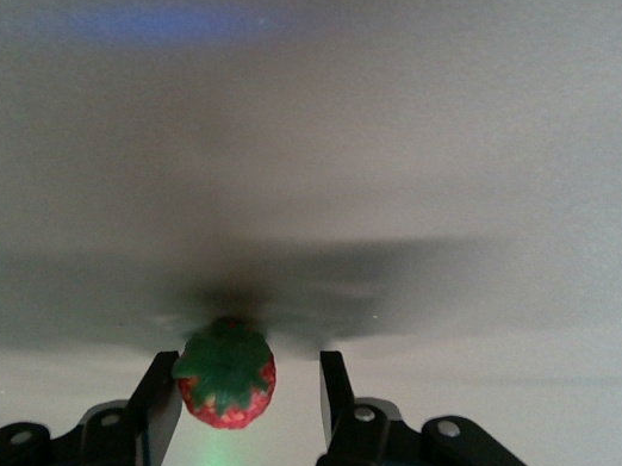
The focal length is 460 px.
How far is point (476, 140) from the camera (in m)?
0.103
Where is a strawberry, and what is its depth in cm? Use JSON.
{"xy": [223, 371], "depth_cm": 14.0}
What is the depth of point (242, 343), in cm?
14.7
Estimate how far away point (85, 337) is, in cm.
16.5
